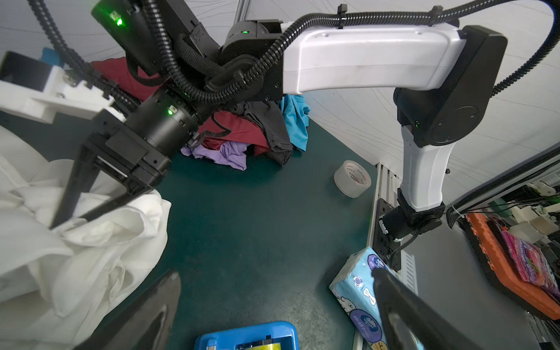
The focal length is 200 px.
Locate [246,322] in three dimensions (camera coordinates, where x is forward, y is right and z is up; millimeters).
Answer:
(277, -47, -191)

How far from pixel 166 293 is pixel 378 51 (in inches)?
9.25

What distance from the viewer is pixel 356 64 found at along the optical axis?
0.630ft

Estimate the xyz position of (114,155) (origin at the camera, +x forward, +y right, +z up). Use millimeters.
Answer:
(157, -133, 15)

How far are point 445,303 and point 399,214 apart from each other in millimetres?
231

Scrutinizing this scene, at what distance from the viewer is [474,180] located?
2.480 ft

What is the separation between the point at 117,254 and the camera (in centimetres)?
16.9

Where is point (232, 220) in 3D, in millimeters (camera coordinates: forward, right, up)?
(360, -88, -76)

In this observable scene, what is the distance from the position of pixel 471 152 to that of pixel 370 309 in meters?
0.712

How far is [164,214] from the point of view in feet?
0.606

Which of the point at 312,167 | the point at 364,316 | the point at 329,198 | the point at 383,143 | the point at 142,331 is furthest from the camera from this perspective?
the point at 383,143

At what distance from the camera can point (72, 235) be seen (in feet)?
0.494

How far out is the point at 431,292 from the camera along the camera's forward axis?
1.626 feet

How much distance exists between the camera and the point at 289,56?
0.578 ft

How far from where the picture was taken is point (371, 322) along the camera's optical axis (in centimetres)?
32.5

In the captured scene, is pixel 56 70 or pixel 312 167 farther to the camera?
pixel 312 167

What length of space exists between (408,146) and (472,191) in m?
0.740

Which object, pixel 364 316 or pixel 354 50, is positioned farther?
pixel 364 316

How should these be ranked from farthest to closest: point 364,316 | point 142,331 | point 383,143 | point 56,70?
point 383,143
point 364,316
point 56,70
point 142,331

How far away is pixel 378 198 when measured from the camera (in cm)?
65.0

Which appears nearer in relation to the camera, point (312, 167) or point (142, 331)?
point (142, 331)

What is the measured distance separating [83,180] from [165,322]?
5.77 inches

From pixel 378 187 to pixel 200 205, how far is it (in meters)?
0.596
